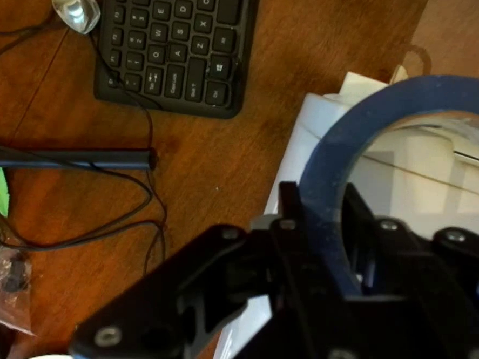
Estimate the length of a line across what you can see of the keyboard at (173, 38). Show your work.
Real span ≈ 13.5 cm
Edge pixels: (99, 33), (250, 45)
Span in the image = √((250 − 99)² + (45 − 33)²) = 151 px
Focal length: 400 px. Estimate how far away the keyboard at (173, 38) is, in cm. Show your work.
Depth = focal length × real span ÷ span in the image = 400 × 13.5 ÷ 151 = 35.8 cm
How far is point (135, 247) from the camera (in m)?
0.420
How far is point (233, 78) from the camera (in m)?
0.359
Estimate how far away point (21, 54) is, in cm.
38.5
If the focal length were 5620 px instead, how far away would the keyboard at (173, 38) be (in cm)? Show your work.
Depth = focal length × real span ÷ span in the image = 5620 × 13.5 ÷ 151 = 502.5 cm
